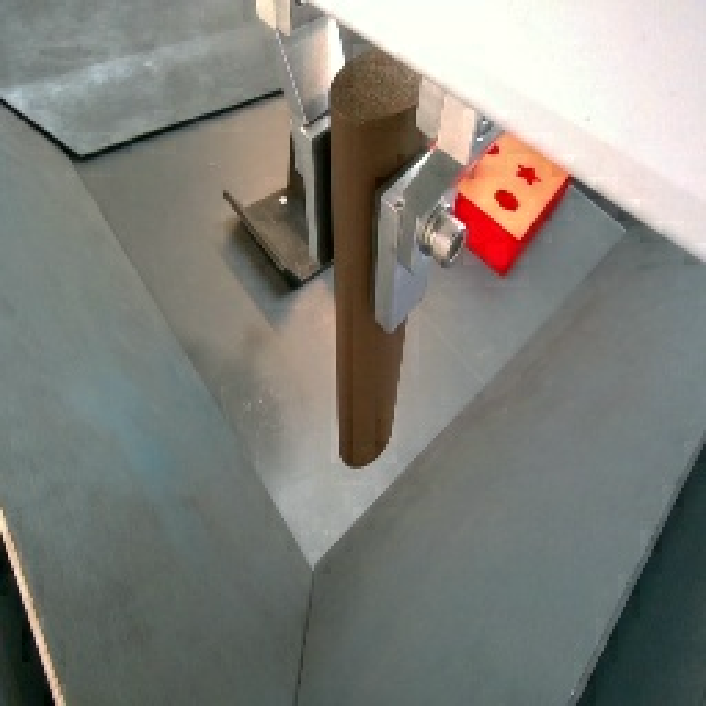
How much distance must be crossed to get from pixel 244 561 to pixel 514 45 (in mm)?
290

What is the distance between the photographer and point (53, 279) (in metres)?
0.350

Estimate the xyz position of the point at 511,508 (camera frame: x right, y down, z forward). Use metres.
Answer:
(0.117, 0.082, 0.300)

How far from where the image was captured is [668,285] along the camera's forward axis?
460 millimetres

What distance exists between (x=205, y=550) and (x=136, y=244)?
0.334 m

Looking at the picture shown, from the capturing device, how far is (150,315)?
16.85 inches

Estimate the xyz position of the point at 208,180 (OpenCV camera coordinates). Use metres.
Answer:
(-0.185, -0.175, 0.580)

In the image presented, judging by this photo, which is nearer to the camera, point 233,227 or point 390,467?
point 390,467

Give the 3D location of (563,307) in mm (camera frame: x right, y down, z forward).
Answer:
(281, -44, 550)

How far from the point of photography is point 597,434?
1.057 ft

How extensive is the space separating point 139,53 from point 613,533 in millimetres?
682

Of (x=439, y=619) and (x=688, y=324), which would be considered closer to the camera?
(x=439, y=619)

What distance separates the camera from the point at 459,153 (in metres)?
0.101

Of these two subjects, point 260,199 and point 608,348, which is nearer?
point 608,348

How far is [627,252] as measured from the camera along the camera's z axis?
59.6 cm

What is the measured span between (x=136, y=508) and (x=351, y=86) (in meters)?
0.231

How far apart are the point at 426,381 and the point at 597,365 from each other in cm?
16.5

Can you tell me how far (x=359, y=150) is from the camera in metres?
0.122

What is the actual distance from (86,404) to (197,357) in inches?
6.17

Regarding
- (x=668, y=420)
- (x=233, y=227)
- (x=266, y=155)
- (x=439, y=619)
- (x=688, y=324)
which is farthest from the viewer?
(x=266, y=155)

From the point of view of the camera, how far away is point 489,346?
0.510 meters

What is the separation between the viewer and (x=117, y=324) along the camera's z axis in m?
0.376

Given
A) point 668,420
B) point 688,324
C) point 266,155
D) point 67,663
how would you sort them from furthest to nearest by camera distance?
1. point 266,155
2. point 688,324
3. point 668,420
4. point 67,663
